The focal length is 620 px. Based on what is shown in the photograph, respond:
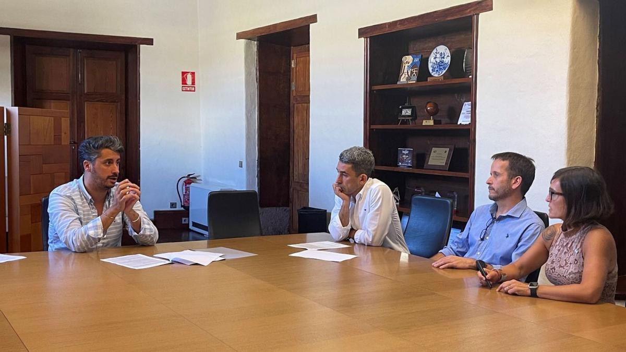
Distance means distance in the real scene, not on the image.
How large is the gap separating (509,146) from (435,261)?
1841 millimetres

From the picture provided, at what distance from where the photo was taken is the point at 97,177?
11.1 feet

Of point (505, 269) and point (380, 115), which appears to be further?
point (380, 115)

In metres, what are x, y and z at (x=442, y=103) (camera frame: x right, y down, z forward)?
(1.18, -0.66, 5.61)

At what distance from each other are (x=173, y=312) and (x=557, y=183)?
1.58 metres

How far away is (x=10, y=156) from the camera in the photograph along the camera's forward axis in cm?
510

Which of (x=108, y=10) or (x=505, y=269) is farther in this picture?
(x=108, y=10)

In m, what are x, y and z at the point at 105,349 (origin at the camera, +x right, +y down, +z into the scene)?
(-0.60, 0.50, 1.77)

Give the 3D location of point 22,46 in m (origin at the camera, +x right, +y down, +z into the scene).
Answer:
(-3.72, -1.66, 7.91)

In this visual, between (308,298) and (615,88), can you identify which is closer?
(308,298)

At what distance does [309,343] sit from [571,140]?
303 centimetres

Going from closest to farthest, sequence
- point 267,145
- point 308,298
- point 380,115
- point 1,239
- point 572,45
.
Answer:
point 308,298 → point 572,45 → point 1,239 → point 380,115 → point 267,145

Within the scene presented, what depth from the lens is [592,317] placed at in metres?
2.13

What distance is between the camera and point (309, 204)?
692 cm

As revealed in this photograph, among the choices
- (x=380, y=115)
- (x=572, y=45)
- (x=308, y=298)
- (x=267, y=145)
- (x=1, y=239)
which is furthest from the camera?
(x=267, y=145)

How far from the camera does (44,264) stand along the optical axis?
2.92 metres

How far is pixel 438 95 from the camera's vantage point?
5645 mm

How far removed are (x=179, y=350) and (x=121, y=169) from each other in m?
7.30

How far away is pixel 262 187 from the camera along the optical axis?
313 inches

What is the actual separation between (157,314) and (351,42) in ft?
14.7

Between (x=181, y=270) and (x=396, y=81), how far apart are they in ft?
12.0

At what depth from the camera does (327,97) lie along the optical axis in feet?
21.5

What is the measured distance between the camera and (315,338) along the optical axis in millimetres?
1904
